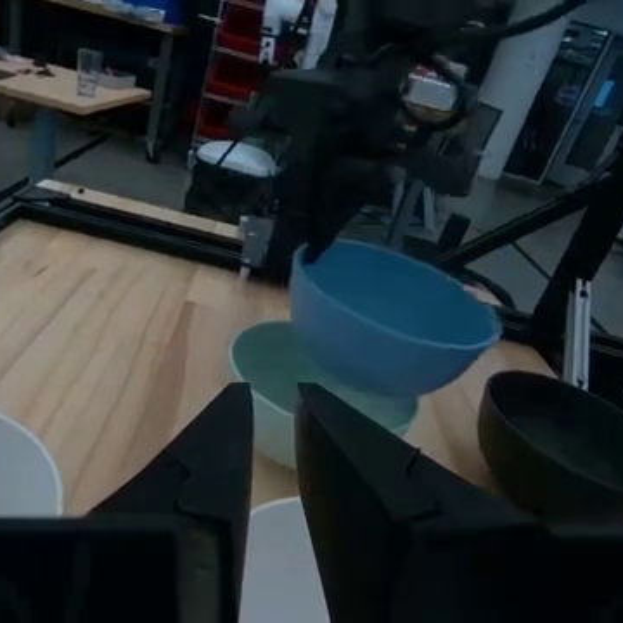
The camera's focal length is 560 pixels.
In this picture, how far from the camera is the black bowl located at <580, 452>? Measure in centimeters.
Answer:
Maybe 50.1 cm.
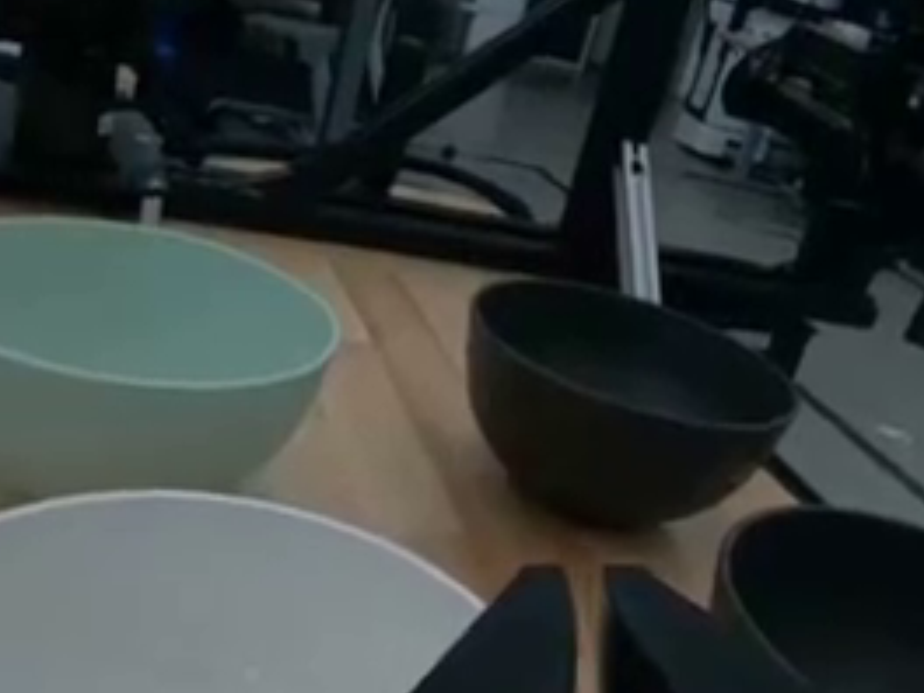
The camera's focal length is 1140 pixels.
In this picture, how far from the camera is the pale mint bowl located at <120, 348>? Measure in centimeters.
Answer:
Maybe 48.4 cm.
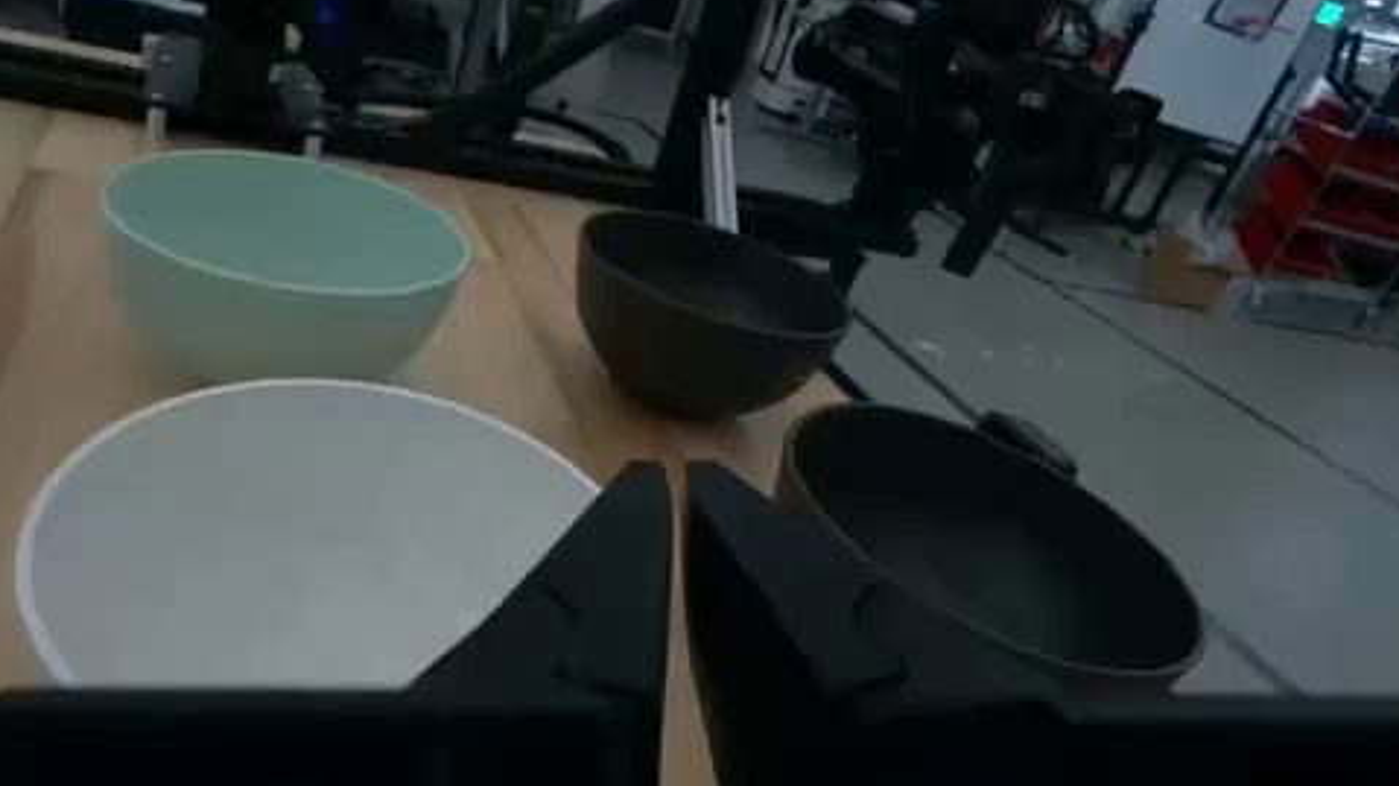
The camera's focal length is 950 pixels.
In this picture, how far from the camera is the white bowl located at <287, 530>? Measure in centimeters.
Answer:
Maybe 29.2 cm.
